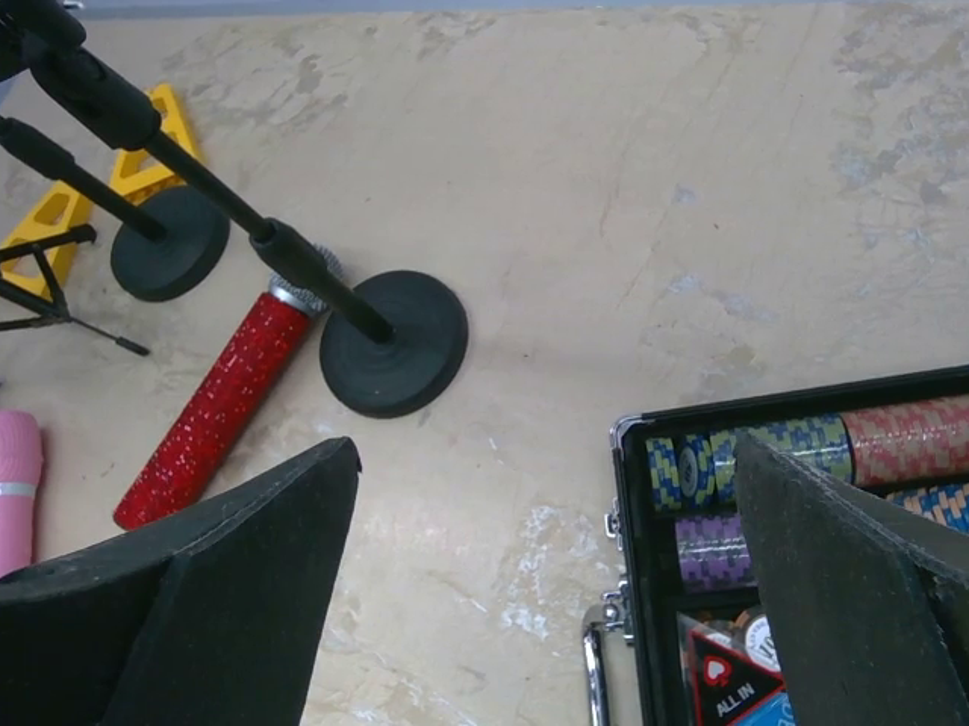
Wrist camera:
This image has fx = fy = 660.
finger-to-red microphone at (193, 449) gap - 0.382 m
